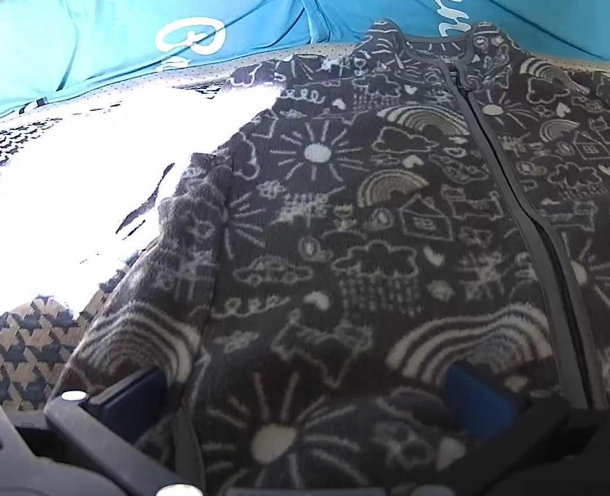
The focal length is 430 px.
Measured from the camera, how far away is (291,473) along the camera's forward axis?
0.107 m

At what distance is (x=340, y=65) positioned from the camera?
1.076ft

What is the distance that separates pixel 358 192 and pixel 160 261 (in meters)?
0.109

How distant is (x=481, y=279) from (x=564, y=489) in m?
0.125

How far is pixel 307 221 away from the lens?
0.211 meters

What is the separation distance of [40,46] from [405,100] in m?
0.416

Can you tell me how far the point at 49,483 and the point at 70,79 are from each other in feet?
1.601

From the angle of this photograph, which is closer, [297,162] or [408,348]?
[408,348]

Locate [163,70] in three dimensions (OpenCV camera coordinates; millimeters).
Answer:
(-149, -189, 410)

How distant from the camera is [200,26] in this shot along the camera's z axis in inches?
15.89

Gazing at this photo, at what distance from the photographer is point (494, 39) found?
0.326 metres

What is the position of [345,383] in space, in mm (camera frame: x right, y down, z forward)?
(14, 46, 141)

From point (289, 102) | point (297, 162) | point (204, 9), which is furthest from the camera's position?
point (204, 9)

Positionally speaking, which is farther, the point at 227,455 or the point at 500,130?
the point at 500,130

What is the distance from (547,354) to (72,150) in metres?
0.368

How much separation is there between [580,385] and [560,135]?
20.9cm

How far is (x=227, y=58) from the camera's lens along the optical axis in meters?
0.418

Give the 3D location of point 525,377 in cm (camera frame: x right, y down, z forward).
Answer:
(7.4, 4.3, 12.5)

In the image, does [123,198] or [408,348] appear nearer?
[408,348]

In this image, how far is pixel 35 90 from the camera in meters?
0.416

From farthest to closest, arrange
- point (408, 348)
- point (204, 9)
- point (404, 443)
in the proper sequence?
point (204, 9), point (408, 348), point (404, 443)

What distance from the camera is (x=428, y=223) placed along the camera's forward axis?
206mm

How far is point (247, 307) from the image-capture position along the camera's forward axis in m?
0.173
